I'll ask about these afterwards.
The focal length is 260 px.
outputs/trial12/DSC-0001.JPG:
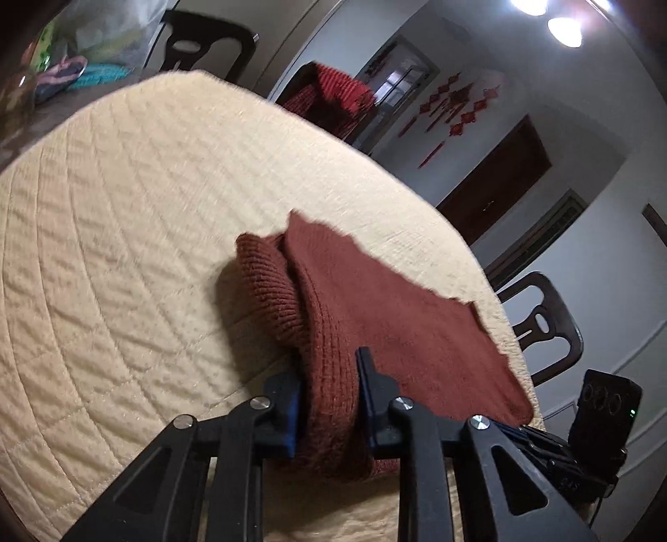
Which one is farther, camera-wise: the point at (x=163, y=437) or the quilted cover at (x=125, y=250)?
The quilted cover at (x=125, y=250)
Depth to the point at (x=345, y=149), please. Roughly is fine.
Approximately 558 mm
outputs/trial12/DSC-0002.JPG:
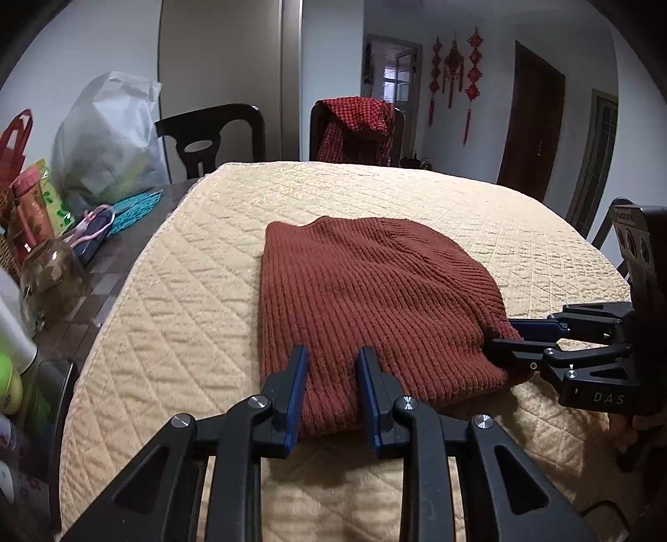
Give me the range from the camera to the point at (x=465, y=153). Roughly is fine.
Approximately 2269 mm
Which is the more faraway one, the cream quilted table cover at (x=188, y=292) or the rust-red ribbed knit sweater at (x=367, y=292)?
The cream quilted table cover
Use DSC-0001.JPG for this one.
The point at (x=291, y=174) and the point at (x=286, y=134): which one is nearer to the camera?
The point at (x=291, y=174)
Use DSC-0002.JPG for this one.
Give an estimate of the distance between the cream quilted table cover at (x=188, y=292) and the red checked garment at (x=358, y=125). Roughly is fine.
Approximately 936 mm
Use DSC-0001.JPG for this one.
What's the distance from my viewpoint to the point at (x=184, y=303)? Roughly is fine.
Approximately 122 mm
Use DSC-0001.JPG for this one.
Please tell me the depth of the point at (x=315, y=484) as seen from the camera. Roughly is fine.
Approximately 101 mm
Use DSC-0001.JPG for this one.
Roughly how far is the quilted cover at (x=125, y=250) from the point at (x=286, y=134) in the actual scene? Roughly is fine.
Approximately 368 mm
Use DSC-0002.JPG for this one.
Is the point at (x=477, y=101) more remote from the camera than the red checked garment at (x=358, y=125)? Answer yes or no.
Yes
